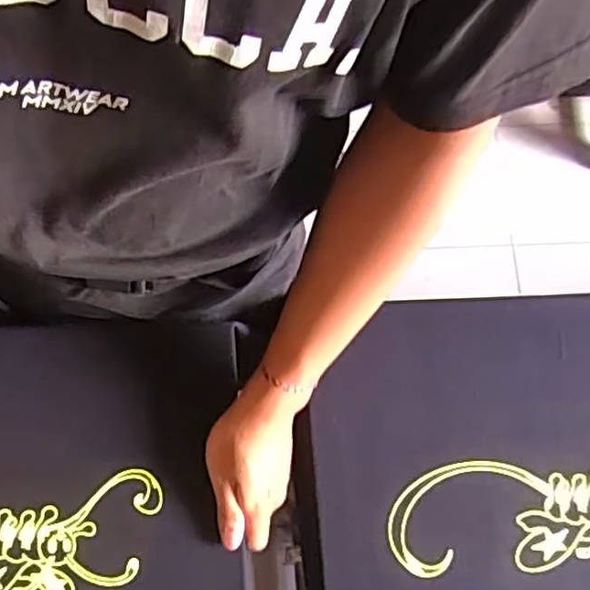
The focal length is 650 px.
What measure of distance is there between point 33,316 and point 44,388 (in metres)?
0.08

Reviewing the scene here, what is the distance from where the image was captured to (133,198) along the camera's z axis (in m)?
0.38

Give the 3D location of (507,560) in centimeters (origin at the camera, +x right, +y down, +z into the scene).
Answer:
(17.6, 22.5, 55.8)

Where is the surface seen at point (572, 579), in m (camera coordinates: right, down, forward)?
(0.228, 0.240, 0.559)

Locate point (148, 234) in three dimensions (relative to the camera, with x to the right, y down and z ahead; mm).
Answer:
(-93, -37, 406)

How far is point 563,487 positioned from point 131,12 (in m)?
0.51

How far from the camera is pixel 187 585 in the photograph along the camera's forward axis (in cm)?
49.9

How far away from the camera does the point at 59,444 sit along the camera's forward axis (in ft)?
1.71

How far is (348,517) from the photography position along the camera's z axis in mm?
539

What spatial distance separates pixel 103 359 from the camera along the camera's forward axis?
0.55 metres

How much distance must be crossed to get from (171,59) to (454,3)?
13.5 cm

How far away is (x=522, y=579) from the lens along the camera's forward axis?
554mm

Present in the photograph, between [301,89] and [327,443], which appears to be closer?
[301,89]

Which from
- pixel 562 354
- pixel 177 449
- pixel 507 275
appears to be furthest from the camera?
pixel 507 275

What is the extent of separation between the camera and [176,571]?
1.644 feet

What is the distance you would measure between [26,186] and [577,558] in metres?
0.52

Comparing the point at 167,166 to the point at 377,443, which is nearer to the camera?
the point at 167,166

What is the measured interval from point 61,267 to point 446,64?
0.805ft

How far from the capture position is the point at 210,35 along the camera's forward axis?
270mm

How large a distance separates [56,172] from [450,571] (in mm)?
438

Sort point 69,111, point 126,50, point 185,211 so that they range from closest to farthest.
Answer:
1. point 126,50
2. point 69,111
3. point 185,211

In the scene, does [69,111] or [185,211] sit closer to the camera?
[69,111]

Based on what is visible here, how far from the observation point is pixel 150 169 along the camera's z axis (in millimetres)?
350
